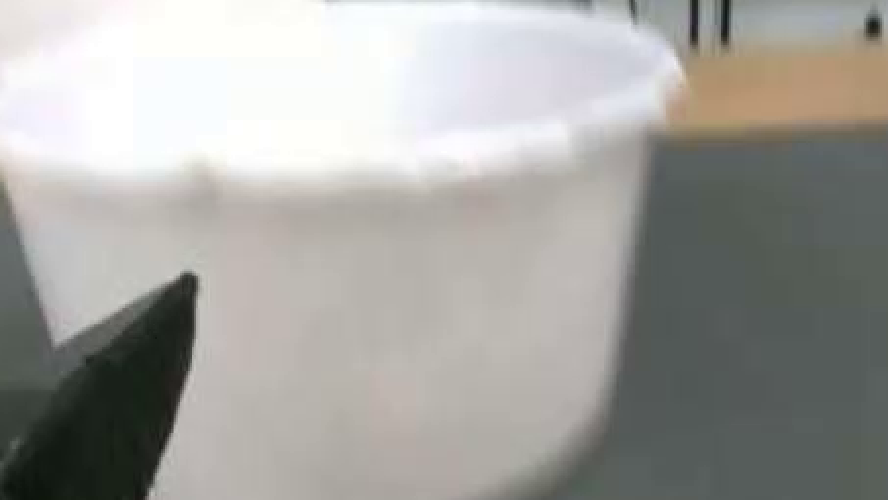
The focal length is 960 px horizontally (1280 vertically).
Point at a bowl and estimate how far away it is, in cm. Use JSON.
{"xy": [334, 246], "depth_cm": 25.1}
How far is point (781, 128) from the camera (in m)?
0.642
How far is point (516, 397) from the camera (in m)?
0.304
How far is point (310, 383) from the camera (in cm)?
26.9
